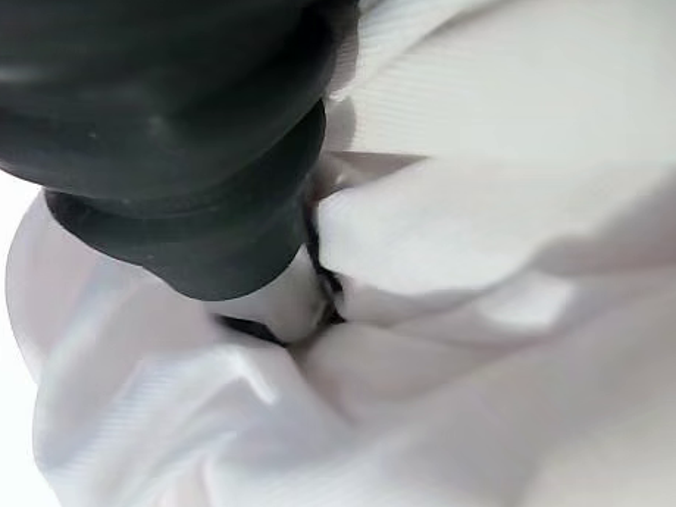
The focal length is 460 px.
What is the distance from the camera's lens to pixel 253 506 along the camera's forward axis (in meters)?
0.070

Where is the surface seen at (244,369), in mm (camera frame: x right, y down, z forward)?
(-16, 21, 82)

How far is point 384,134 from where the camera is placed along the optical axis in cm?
7.0

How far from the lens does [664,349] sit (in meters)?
0.067

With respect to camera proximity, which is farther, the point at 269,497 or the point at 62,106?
the point at 269,497

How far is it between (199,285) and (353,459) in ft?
0.118

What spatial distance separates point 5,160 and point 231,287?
0.032 metres

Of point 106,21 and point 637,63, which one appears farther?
point 637,63

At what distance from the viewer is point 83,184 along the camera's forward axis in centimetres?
5.5

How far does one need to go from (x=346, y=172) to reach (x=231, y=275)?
26 millimetres

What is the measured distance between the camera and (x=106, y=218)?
0.205 ft

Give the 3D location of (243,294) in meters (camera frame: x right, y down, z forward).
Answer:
(-0.015, 0.007, 0.076)

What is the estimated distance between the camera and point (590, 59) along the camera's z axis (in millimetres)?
63

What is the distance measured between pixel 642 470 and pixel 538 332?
0.024m

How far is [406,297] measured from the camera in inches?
3.14

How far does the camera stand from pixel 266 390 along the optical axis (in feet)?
0.266
